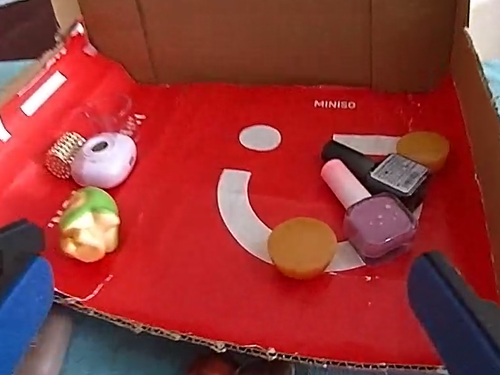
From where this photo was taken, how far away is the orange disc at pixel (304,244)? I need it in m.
Roughly 0.225 meters.
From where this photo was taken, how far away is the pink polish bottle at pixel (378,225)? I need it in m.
Roughly 0.223 meters.
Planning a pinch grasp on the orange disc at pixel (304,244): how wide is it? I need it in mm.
Roughly 37 millimeters.
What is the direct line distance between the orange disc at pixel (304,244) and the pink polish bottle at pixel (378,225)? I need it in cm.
Roughly 4.2 centimeters.
